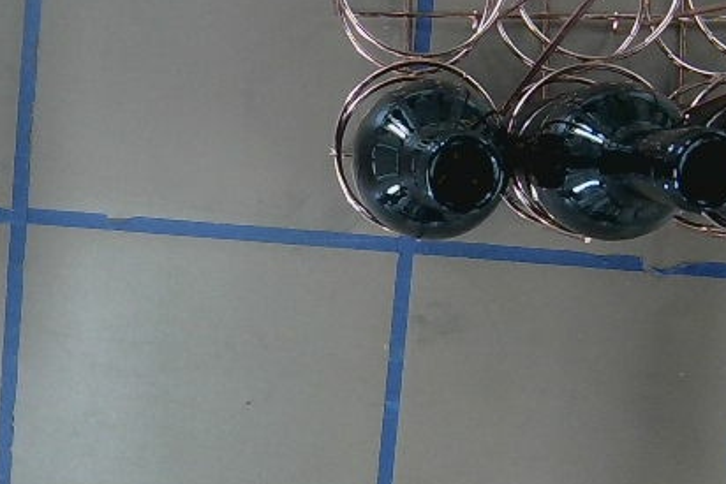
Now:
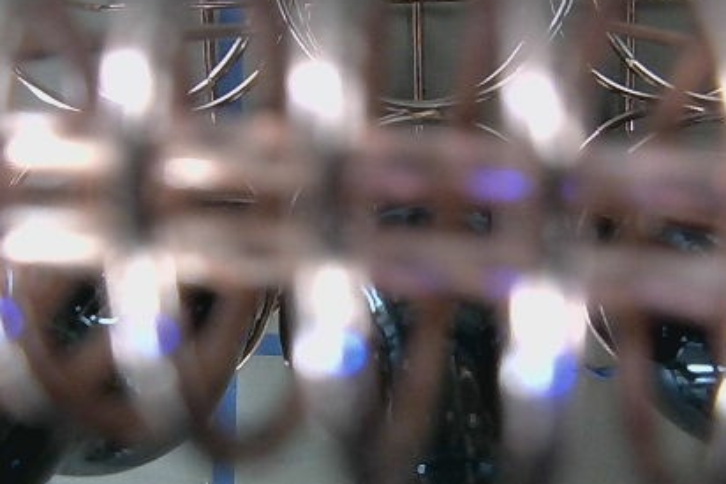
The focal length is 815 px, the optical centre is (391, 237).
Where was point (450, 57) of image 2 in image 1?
[567, 55]
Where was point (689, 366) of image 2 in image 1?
out of view
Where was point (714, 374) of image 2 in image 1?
out of view
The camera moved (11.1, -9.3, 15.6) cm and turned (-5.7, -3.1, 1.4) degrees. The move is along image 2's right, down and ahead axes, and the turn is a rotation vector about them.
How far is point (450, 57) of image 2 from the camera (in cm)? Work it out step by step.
Match in image 1: (567, 55)
Lens distortion: small
Without the rotation = (567, 55) rotated by (5.7, 3.1, -1.4) degrees = (614, -40)
Disparity in x = 614 - 450 = 164 px
Pixels from centre = 614 - 391 = 223 px
Depth = (focal length × move right - pixels from centre × move ahead) / disparity = (815 × 11.1 - 223 × 15.6) / 164 = (9046.5 - 3478.8) / 164 = 5567.7 / 164 = 33.9 cm
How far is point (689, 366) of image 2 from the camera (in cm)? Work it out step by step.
Match in image 1: out of view, so can't triangulate
Depth ≈ 19.2 cm
